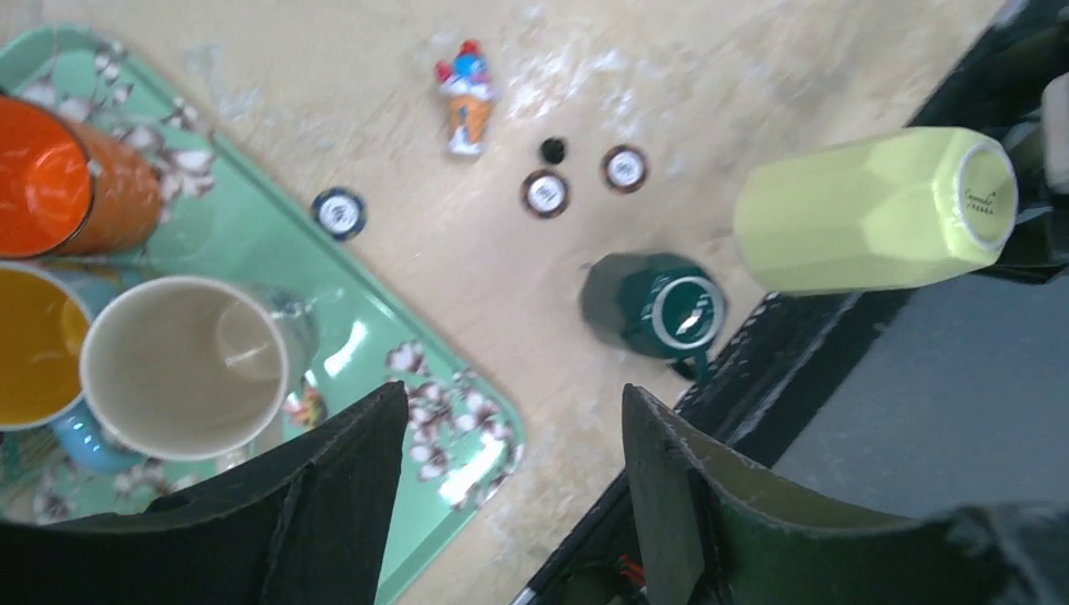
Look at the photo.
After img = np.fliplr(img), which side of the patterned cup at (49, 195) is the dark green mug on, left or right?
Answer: left
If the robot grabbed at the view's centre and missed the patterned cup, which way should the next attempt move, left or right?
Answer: left
